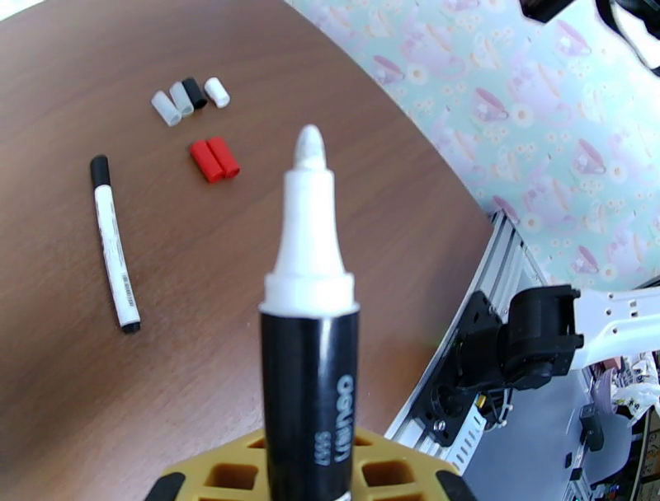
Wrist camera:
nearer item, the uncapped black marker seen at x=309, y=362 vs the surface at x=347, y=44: The uncapped black marker seen at x=309, y=362
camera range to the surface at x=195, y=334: 24 cm
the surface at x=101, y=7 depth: 29 cm
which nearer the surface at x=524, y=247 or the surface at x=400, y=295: The surface at x=400, y=295
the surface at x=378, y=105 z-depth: 46 cm
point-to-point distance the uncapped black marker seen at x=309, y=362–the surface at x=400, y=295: 31 cm
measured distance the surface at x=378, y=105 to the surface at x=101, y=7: 43 cm
